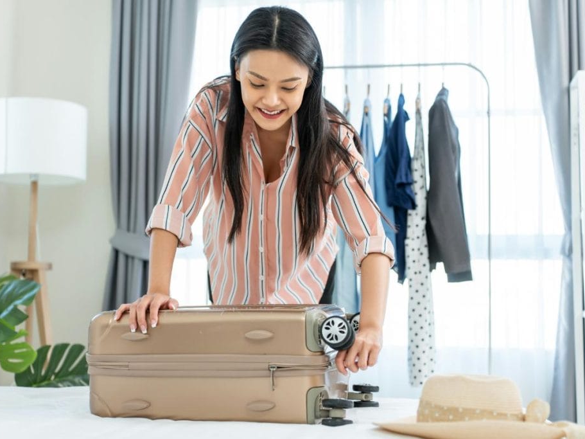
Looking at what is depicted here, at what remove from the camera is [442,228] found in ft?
9.96

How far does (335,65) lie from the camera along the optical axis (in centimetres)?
350

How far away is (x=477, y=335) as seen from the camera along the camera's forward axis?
3.25m

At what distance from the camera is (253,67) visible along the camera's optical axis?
1308mm

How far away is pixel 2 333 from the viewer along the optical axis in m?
2.43

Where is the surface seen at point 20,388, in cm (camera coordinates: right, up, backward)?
(-51, -32, -142)

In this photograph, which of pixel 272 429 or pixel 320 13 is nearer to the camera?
pixel 272 429

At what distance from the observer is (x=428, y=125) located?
3150mm

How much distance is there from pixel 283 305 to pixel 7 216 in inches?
110

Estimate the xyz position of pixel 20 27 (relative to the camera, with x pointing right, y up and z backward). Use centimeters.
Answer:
(-132, 94, -368)

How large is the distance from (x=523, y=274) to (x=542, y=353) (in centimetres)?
34

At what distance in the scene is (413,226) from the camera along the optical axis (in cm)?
307

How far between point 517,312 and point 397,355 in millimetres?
548

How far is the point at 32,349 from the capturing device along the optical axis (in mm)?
2570

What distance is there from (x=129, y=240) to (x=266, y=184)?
2.11 meters

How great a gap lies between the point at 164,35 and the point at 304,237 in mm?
2376

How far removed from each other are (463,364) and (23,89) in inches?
95.7

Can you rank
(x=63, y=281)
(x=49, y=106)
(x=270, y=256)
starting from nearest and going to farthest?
1. (x=270, y=256)
2. (x=49, y=106)
3. (x=63, y=281)

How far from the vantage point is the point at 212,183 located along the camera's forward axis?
5.01 feet

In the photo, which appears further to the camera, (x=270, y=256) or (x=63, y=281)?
(x=63, y=281)

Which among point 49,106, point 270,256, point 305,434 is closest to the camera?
point 305,434

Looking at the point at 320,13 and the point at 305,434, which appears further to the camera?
the point at 320,13

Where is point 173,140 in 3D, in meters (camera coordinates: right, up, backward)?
(-0.55, 0.36, -3.50)
